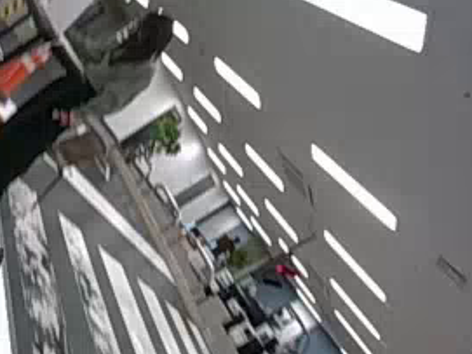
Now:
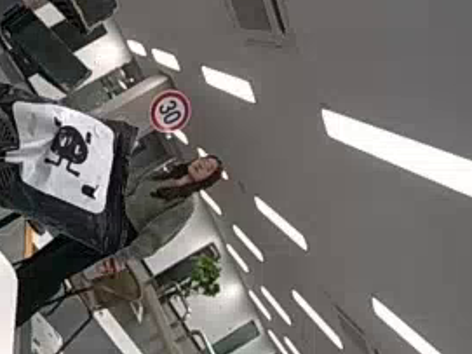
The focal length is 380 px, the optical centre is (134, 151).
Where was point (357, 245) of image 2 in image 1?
[304, 99]
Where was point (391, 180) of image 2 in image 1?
[340, 34]
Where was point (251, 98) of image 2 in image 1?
out of view
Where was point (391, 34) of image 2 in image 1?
out of view
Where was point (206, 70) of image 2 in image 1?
out of view
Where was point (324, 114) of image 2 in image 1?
out of view
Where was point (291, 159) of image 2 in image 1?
[250, 18]
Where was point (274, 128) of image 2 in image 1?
out of view
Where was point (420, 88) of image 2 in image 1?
out of view
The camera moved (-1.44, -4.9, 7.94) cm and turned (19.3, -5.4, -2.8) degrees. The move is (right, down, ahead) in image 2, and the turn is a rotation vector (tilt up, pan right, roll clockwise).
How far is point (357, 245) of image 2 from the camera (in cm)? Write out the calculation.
Match in image 1: (304, 99)
Lens distortion: small
Corrected for the turn = (304, 99) rotated by (-19.3, 5.4, 2.8) degrees = (352, 239)
Parallax in y = 239 − 245 = -6 px, too small to triangulate
Estimated depth ≈ 352.6 cm
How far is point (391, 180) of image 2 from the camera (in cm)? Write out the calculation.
Match in image 1: (340, 34)
Lens distortion: small
Corrected for the turn = (340, 34) rotated by (-19.3, 5.4, 2.8) degrees = (382, 174)
Parallax in x = 382 − 391 = -9 px, too small to triangulate
Estimated depth ≈ 270.5 cm
